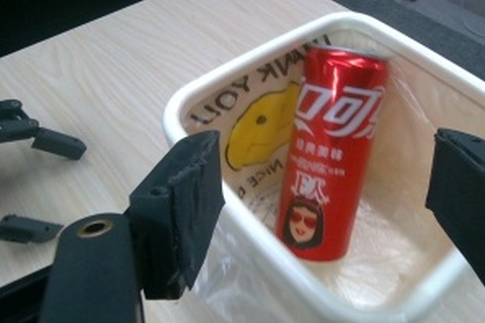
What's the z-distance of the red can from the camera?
22.2cm.
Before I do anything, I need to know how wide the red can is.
5.0cm.
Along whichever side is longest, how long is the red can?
14.2cm.
